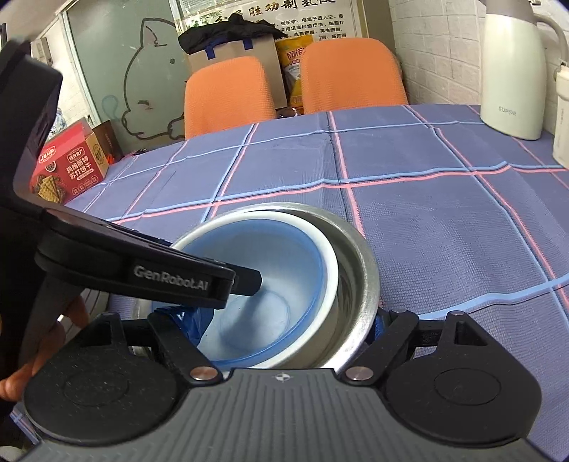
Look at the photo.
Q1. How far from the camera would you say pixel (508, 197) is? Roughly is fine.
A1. approximately 8 inches

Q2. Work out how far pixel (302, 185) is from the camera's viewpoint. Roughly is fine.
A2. approximately 11 inches

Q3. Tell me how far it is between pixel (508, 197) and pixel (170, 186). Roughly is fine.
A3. approximately 17 inches

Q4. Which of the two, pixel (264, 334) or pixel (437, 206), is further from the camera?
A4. pixel (437, 206)

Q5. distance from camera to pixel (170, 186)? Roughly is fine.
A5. approximately 14 inches

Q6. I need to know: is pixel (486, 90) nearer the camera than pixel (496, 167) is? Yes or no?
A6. no

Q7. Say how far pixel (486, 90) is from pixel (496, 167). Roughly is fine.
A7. approximately 8 inches

